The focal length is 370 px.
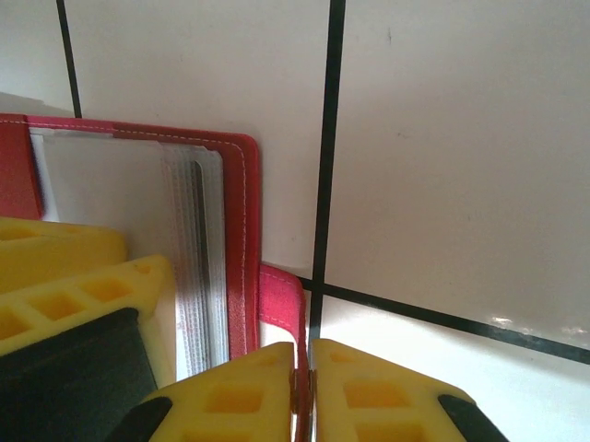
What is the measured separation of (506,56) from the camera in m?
0.08

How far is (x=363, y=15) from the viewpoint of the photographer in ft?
0.28

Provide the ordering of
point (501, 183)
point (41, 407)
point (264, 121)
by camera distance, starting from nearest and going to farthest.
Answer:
point (41, 407) → point (501, 183) → point (264, 121)

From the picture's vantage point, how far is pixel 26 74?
0.14m

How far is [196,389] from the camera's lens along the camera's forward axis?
0.07 metres

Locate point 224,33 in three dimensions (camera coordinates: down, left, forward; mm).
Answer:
(-53, 20, 101)

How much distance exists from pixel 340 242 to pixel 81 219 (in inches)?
3.68

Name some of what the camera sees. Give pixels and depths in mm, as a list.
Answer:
- table (442,138): 86 mm
- card holder (244,231): 114 mm

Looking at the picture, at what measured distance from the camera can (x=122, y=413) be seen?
0.08 metres

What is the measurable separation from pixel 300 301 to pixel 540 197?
0.07 m

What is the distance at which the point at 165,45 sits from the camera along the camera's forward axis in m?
0.11

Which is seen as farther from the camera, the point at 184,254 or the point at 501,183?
the point at 184,254

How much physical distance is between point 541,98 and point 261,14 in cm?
7.0

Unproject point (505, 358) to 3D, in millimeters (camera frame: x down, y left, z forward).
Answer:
(35, -56, 95)

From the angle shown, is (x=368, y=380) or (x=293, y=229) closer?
(x=368, y=380)

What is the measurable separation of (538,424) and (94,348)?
0.11m

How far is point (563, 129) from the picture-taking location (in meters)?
0.07

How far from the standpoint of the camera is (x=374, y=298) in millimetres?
106
